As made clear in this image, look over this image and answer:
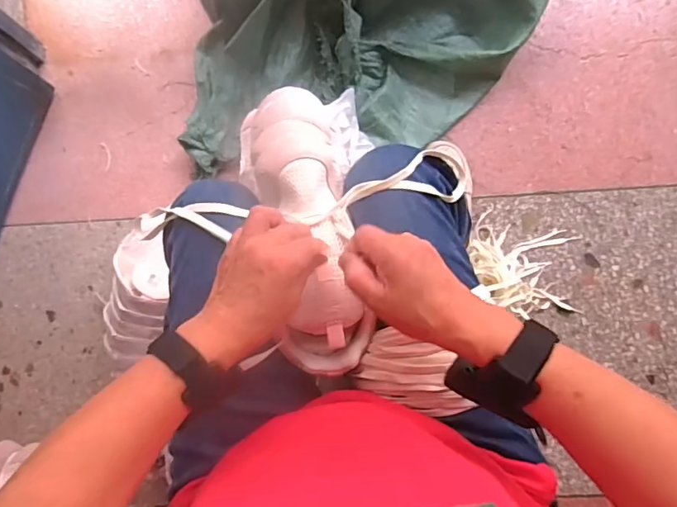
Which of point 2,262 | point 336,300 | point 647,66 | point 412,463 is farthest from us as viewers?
point 647,66

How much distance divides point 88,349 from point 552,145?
0.958m

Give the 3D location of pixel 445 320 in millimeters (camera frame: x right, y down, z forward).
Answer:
(75, 48, 366)

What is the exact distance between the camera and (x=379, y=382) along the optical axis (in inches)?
19.10

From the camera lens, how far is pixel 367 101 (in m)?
0.920

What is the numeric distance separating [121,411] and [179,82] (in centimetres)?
79.5

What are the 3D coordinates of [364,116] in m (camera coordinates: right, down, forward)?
(0.045, -0.250, 0.924)

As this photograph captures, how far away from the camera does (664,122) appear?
100.7 cm

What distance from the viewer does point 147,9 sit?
98.9 centimetres

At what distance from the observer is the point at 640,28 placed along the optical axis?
1.047 metres

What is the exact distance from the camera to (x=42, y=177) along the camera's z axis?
952 mm

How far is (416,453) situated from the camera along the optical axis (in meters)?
0.362

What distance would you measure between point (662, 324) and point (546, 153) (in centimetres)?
37.2

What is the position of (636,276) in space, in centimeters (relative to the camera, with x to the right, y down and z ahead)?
(54.4, 4.2, 97.8)

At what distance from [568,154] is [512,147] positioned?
0.342 feet

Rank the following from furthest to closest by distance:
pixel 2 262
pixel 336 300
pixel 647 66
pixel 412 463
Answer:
pixel 647 66
pixel 2 262
pixel 336 300
pixel 412 463

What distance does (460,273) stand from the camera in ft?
1.624

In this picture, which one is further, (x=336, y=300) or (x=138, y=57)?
(x=138, y=57)

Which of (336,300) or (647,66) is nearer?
(336,300)

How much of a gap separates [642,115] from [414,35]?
0.456 m

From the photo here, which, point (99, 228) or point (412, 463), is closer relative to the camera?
point (412, 463)

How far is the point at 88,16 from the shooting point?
995 mm

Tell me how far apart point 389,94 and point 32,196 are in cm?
72.1
